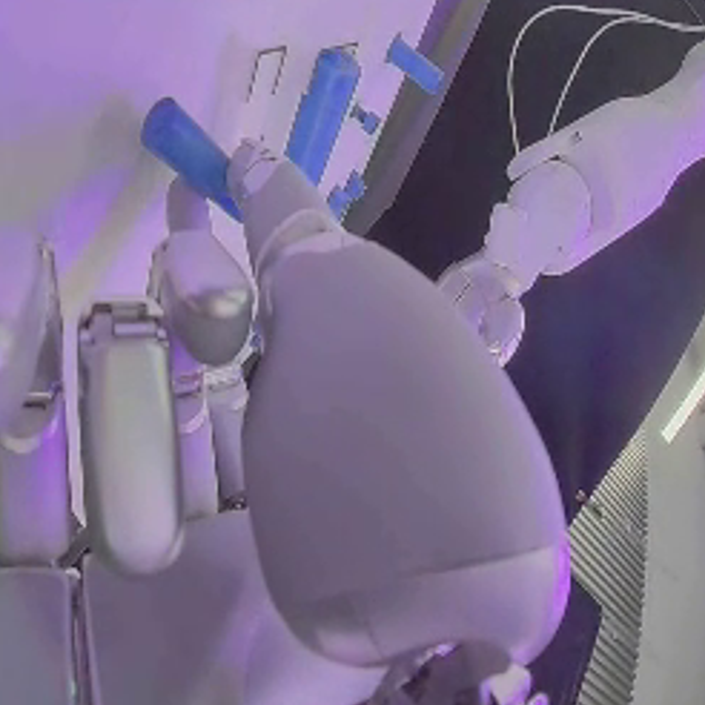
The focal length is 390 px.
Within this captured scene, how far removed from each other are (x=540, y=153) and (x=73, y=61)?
0.42 m

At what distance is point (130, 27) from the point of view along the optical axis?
77 millimetres

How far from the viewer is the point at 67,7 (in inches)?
2.28

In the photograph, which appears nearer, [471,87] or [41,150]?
[41,150]

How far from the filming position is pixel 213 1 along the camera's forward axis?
0.318ft

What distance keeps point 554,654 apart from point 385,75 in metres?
1.34

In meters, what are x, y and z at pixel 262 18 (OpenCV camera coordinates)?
(-0.032, -0.103, 0.123)

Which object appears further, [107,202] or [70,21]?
[107,202]

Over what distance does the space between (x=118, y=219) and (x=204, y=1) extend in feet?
0.23

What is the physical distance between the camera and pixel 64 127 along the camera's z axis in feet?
0.25

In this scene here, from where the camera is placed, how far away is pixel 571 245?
35.2 centimetres

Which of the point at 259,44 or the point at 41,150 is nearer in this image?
the point at 41,150

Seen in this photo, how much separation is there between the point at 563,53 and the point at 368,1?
2.157ft

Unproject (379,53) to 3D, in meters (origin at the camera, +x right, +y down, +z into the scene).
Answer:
(0.025, -0.167, 0.240)

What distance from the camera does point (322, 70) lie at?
0.490ft

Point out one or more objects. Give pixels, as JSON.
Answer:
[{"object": "small blue peg", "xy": [187, 138]}]

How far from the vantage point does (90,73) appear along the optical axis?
7.5cm

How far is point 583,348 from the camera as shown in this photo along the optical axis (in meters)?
1.03
